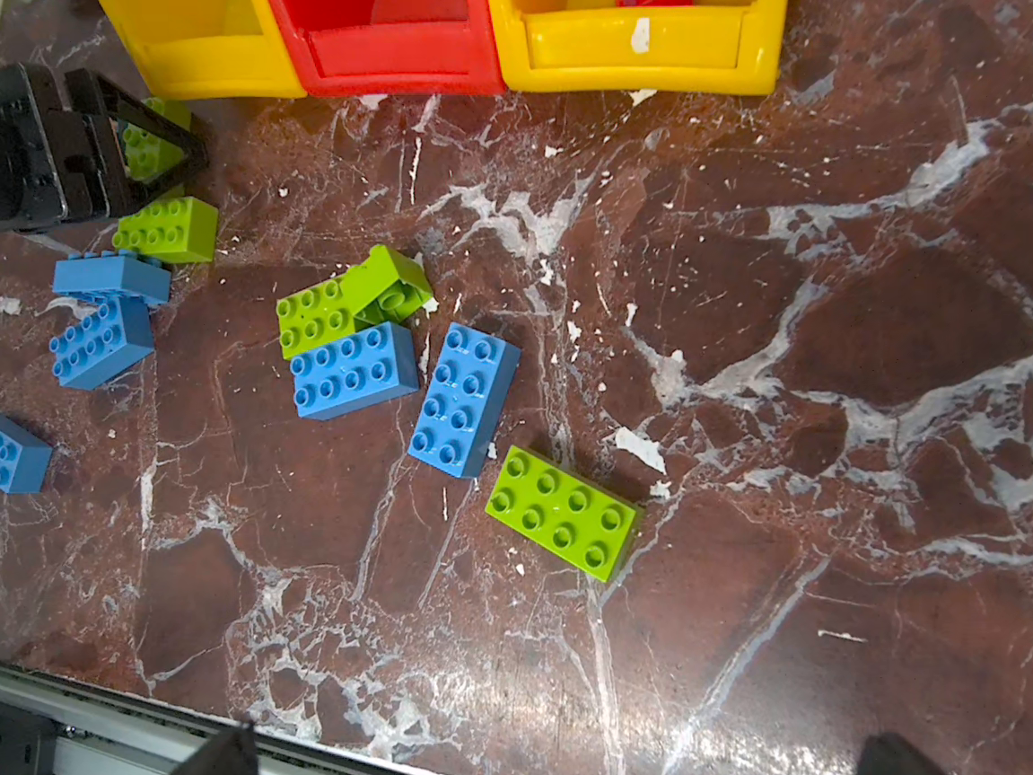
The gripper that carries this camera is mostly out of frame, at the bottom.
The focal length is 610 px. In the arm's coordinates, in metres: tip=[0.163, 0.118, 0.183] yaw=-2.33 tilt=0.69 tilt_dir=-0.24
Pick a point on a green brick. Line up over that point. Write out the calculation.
Green brick: pixel (544, 501)
Going straight down, the gripper lands at: (700, 587)
Gap right in the picture ≈ -0.063 m
Gap up in the picture ≈ 0.034 m
Picture right, in the arm's axes = (cos(yaw), sin(yaw)) = (cos(-2.33), sin(-2.33)) = (-0.688, -0.725)
Picture up, in the arm's axes = (-sin(yaw), cos(yaw)) = (0.725, -0.688)
Move = gap right × picture right + gap up × picture up = -0.063 × (-0.688, -0.725) + 0.034 × (0.725, -0.688) = (0.068, 0.022) m
Goal = tip + move = (0.163, 0.118) + (0.068, 0.022) = (0.231, 0.140) m
Length of the move = √(0.068² + 0.022²) = 0.071 m
Lined up before moving (within 0.02 m)? 0.071 ≥ 0.02, so no
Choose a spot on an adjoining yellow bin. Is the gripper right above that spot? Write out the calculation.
Adjoining yellow bin: pixel (573, 44)
Going straight down, the gripper lands at: (700, 587)
Gap right in the picture ≈ -0.039 m
Gap up in the picture ≈ 0.215 m
Picture right, in the arm's axes = (cos(yaw), sin(yaw)) = (cos(-2.33), sin(-2.33)) = (-0.688, -0.725)
Picture up, in the arm's axes = (-sin(yaw), cos(yaw)) = (0.725, -0.688)
Move = gap right × picture right + gap up × picture up = -0.039 × (-0.688, -0.725) + 0.215 × (0.725, -0.688) = (0.183, -0.120) m
Goal = tip + move = (0.163, 0.118) + (0.183, -0.120) = (0.346, -0.002) m
Length of the move = √(0.183² + (-0.120)²) = 0.219 m
Lined up (within 0.02 m)? 0.219 ≥ 0.02, so no
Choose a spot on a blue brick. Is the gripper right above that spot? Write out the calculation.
Blue brick: pixel (477, 358)
Going straight down, the gripper lands at: (700, 587)
Gap right in the picture ≈ -0.094 m
Gap up in the picture ≈ 0.096 m
Picture right, in the arm's axes = (cos(yaw), sin(yaw)) = (cos(-2.33), sin(-2.33)) = (-0.688, -0.725)
Picture up, in the arm's axes = (-sin(yaw), cos(yaw)) = (0.725, -0.688)
Move = gap right × picture right + gap up × picture up = -0.094 × (-0.688, -0.725) + 0.096 × (0.725, -0.688) = (0.134, 0.002) m
Goal = tip + move = (0.163, 0.118) + (0.134, 0.002) = (0.297, 0.120) m
Length of the move = √(0.134² + 0.002²) = 0.134 m
Lined up (within 0.02 m)? 0.134 ≥ 0.02, so no
